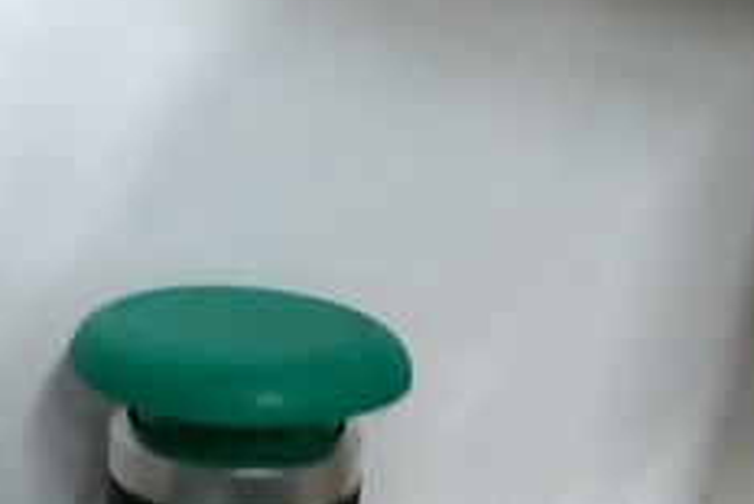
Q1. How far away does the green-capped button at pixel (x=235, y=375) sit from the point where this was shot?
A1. About 135 millimetres.

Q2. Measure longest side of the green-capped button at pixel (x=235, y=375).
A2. About 37 millimetres.

